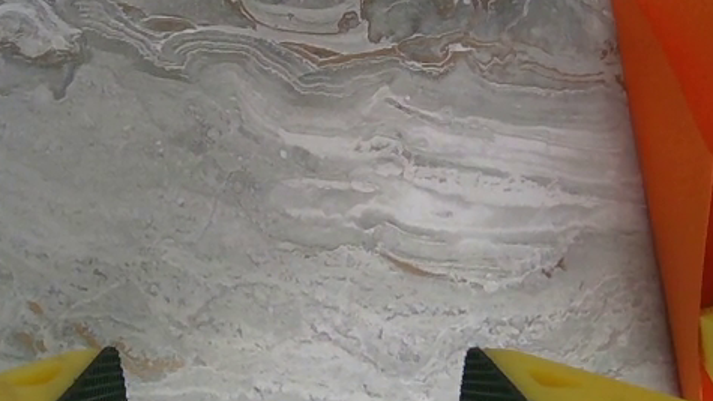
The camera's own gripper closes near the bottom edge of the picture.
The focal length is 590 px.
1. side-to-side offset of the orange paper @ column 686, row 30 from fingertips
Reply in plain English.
Measured left/right from the fingertips, the orange paper @ column 686, row 30 sits 176 mm to the right.
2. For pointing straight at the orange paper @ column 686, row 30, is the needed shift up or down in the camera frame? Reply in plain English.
To point straight at the orange paper @ column 686, row 30, the robot's hand shifts in its camera picture up.
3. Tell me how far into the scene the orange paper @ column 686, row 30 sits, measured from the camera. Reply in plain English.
The orange paper @ column 686, row 30 has a depth from the camera of 261 mm.
